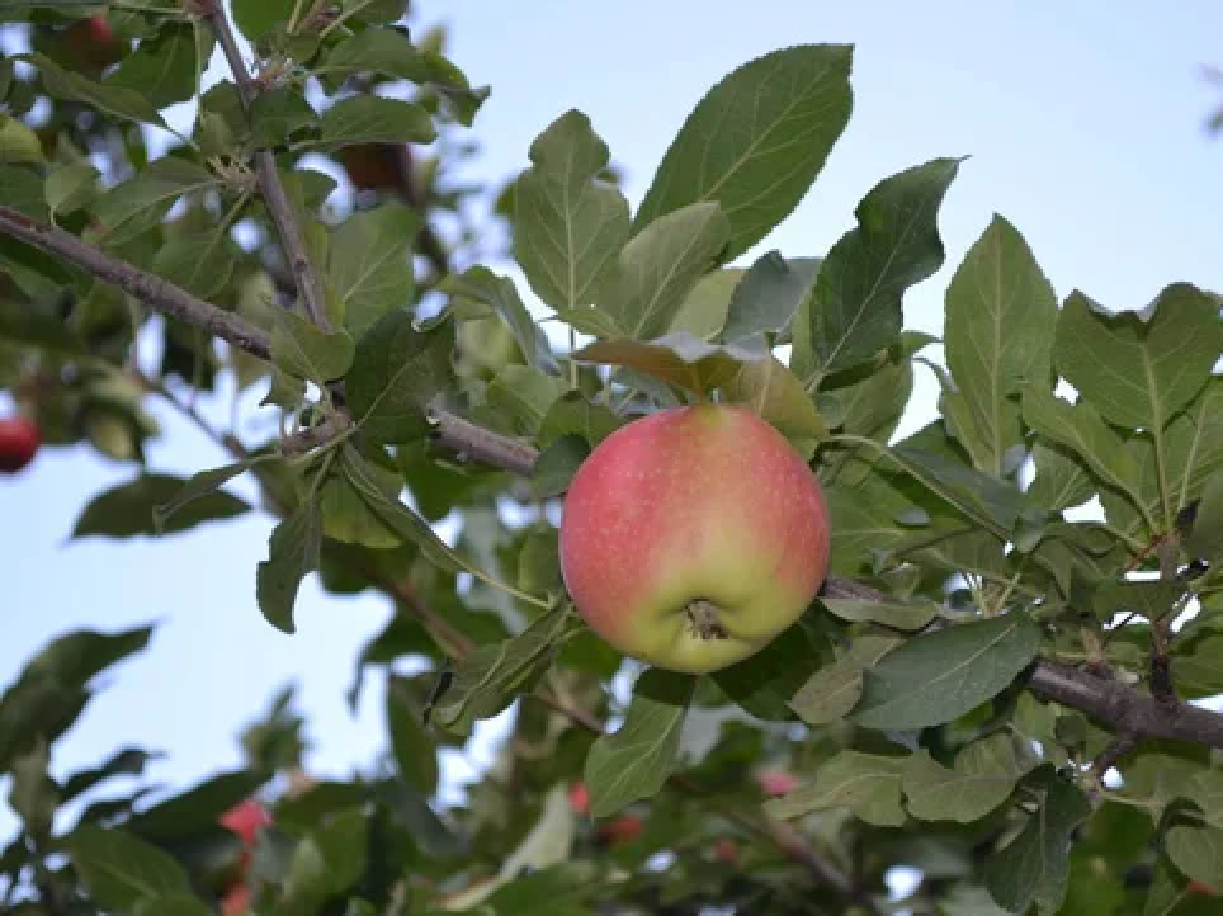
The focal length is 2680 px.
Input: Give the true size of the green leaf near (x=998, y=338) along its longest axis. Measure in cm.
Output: 7.2 cm
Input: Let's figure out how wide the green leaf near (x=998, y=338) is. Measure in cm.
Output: 3.0 cm
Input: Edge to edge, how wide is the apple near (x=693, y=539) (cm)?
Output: 7.1 cm
